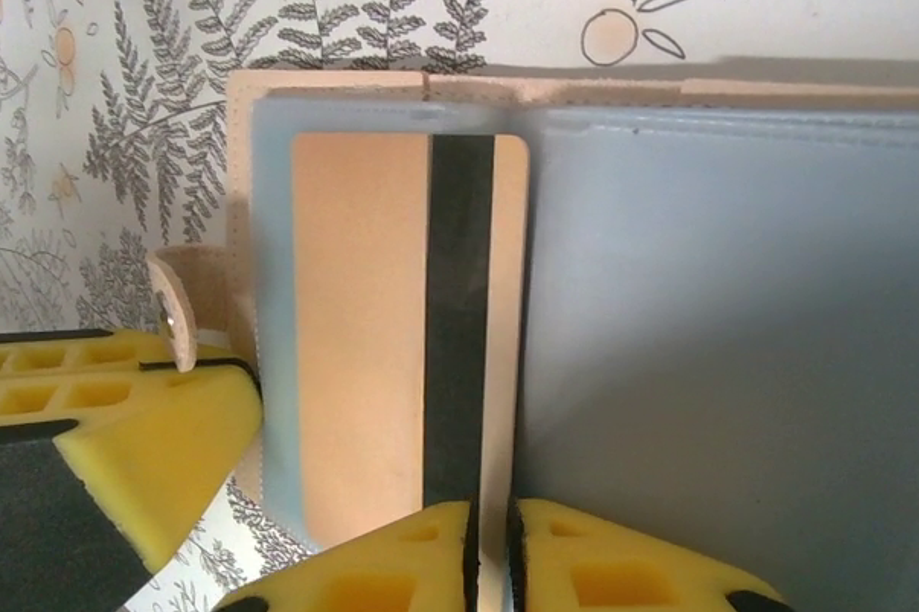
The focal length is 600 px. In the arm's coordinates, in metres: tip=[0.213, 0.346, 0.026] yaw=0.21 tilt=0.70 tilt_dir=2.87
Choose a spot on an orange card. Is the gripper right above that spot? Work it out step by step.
Orange card: pixel (360, 317)
Where the gripper would land: (497, 525)
Offset right in the picture ≈ -0.029 m
Offset up in the picture ≈ 0.031 m
Picture right, in the arm's axes = (cos(yaw), sin(yaw)) = (cos(0.21), sin(0.21)) = (0.978, 0.208)
Picture up, in the arm's axes = (-sin(yaw), cos(yaw)) = (-0.208, 0.978)
Move = offset right × picture right + offset up × picture up = -0.029 × (0.978, 0.208) + 0.031 × (-0.208, 0.978) = (-0.035, 0.024) m
New position = tip + move = (0.213, 0.346) + (-0.035, 0.024) = (0.178, 0.370) m
Length of the move = √((-0.035)² + 0.024²) = 0.042 m
Lined up (within 0.02 m)? 0.042 ≥ 0.02, so no
